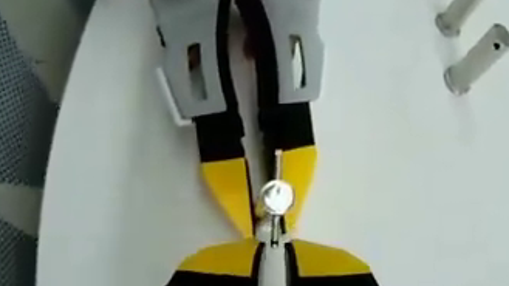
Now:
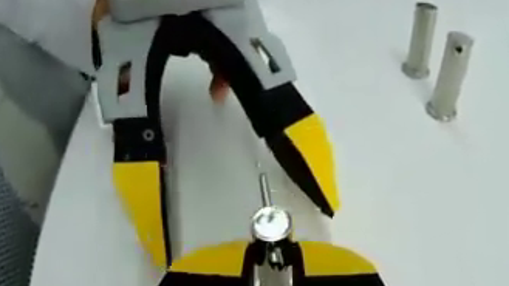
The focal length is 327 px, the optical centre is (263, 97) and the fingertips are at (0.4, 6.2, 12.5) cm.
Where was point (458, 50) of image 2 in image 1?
[496, 45]
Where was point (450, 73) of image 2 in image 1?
[479, 57]
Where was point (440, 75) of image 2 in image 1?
[470, 53]
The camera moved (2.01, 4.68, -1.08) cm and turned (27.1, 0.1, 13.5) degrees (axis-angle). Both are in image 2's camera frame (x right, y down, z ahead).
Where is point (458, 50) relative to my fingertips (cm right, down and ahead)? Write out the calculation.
In image 1: (496, 45)
Lens distortion: too large to triangulate
Estimated depth ~ 19.2 cm
Right of the camera ~ 13.2 cm
Down from the camera ~ -3.2 cm
From the fingertips = (right, down, depth) - fingertips = (13.2, -3.2, 19.2) - (0.4, 6.2, 12.5) = (12.8, -9.4, 6.7) cm
Between the fingers? no
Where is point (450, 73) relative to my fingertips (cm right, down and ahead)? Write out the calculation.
In image 1: (479, 57)
Lens distortion: too large to triangulate
Estimated depth ~ 20.2 cm
Right of the camera ~ 13.1 cm
Down from the camera ~ -1.7 cm
From the fingertips = (right, down, depth) - fingertips = (13.1, -1.7, 20.2) - (0.4, 6.2, 12.5) = (12.7, -7.9, 7.7) cm
Between the fingers? no
